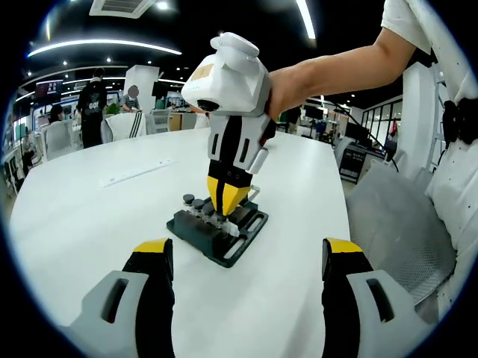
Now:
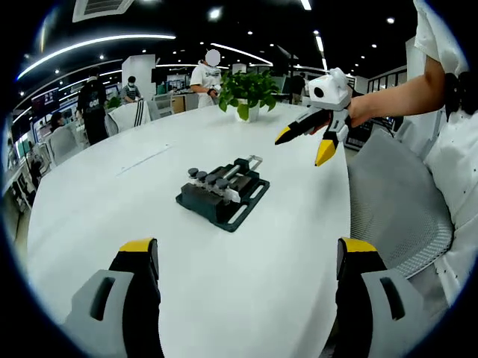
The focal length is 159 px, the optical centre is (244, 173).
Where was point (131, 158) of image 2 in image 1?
[122, 171]
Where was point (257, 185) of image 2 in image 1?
[255, 217]
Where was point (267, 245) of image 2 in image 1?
[266, 282]
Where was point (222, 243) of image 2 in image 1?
[218, 279]
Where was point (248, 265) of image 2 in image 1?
[246, 304]
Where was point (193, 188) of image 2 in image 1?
[188, 216]
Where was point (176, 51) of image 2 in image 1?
[180, 67]
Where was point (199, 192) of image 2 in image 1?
[193, 222]
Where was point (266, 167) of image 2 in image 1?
[263, 198]
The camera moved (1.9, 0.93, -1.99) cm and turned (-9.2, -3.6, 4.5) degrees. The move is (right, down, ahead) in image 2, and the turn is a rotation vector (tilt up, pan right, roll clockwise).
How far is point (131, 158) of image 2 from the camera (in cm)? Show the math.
In image 1: (122, 171)
Lens distortion: too large to triangulate
Depth ≈ 45.7 cm
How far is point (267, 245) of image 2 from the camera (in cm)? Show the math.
In image 1: (266, 282)
Lens distortion: too large to triangulate
Depth ≈ 21.7 cm
